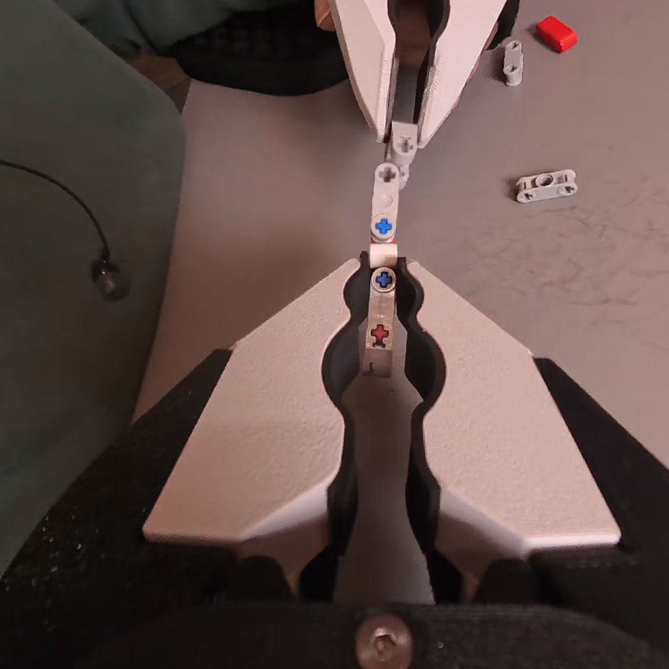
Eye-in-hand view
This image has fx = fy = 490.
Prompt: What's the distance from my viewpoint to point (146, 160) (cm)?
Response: 29.8cm

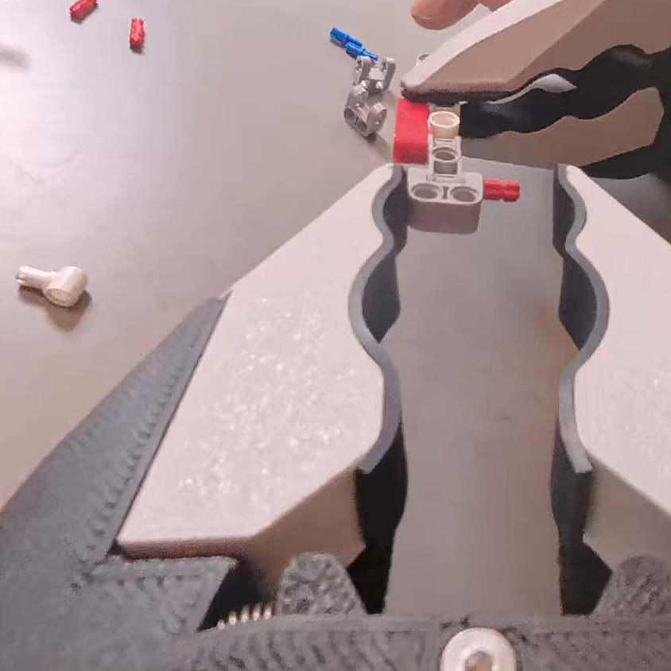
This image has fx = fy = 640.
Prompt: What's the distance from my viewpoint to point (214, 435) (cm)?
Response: 8.1cm

